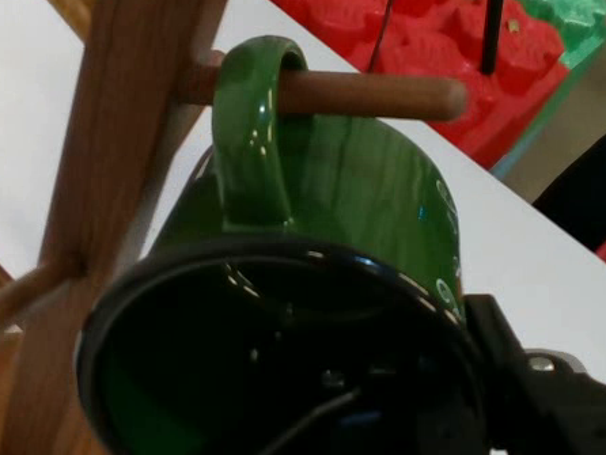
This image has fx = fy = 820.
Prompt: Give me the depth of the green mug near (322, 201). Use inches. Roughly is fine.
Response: 6 inches

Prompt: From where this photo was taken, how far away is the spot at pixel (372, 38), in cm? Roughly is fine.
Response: 85 centimetres

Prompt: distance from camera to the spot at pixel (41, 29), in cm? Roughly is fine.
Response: 60 centimetres

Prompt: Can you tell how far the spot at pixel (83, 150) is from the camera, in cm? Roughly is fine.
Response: 20 centimetres

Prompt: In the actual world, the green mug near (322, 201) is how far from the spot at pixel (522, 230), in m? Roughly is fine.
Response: 0.51 metres

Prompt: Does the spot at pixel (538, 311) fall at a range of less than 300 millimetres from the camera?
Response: no

